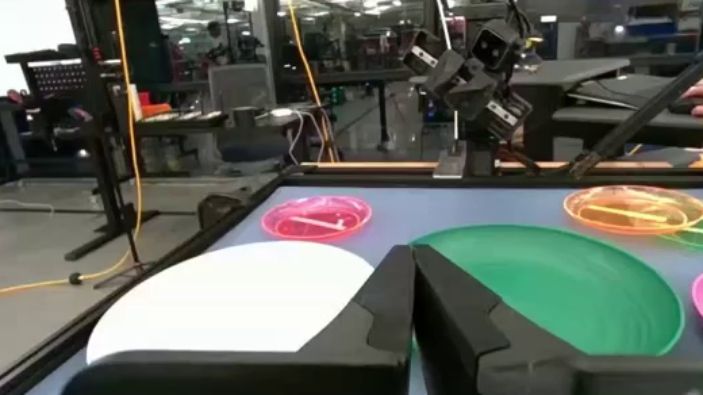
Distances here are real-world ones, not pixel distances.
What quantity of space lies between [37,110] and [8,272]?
103.8 cm

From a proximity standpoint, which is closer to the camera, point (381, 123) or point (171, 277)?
point (171, 277)

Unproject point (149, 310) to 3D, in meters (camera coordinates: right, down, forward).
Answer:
(-0.196, 0.109, 0.433)

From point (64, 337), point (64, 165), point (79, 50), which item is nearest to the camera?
point (64, 337)

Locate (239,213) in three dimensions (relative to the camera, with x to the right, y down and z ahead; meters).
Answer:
(-0.171, 0.024, 0.681)

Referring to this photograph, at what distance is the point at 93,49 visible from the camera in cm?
209.3

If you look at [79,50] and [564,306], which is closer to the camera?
[564,306]

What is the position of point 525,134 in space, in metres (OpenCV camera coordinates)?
(0.441, -0.160, 1.089)

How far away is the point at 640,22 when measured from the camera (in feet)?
10.569

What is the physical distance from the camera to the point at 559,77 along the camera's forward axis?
3.449 feet

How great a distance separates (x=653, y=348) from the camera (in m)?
0.320

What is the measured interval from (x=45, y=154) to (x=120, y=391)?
16.954ft

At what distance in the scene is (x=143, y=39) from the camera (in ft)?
11.323

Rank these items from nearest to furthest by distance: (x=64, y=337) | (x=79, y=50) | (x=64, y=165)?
(x=64, y=337)
(x=79, y=50)
(x=64, y=165)

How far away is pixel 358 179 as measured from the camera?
2.668ft

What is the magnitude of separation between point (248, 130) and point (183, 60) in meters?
1.830

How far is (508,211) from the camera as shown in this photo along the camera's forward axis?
0.631 metres

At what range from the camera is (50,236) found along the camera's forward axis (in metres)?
3.111

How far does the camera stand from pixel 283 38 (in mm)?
3329

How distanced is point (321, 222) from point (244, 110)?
166.8 cm

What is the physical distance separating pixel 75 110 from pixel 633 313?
2503mm

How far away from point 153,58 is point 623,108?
3.503 meters

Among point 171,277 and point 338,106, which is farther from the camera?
point 338,106
